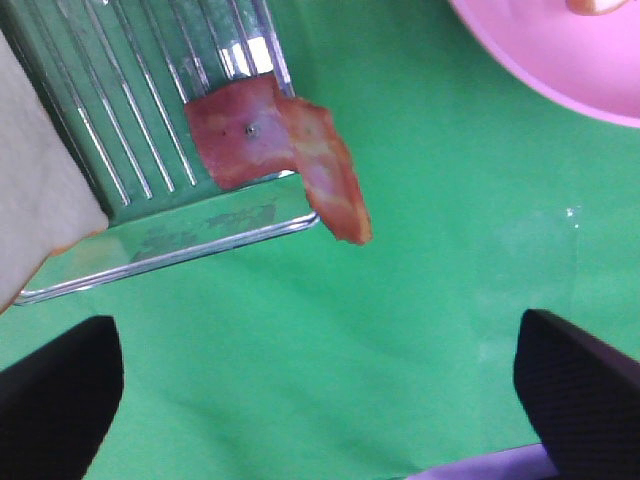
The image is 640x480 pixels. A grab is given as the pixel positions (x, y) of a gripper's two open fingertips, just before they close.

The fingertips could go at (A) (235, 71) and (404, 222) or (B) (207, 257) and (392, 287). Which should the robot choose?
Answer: A

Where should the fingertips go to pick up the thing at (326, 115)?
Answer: [[267, 170], [384, 135]]

